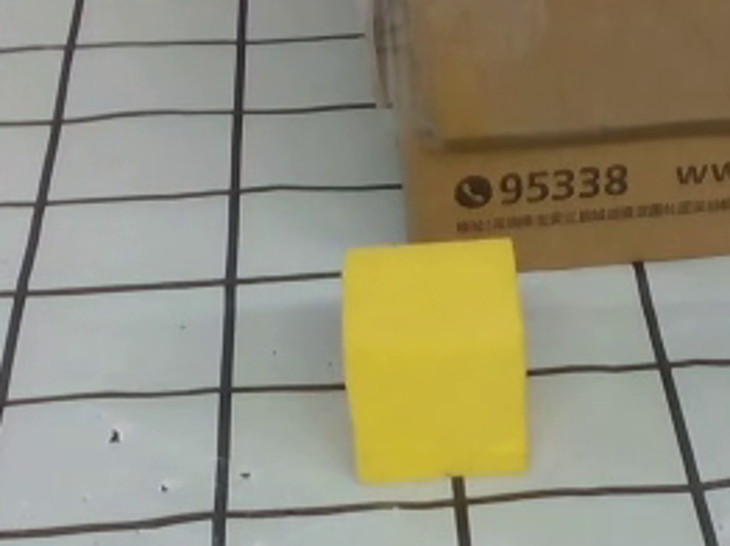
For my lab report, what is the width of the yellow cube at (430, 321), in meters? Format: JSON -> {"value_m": 0.04}
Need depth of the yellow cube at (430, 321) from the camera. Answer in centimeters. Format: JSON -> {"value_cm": 33}
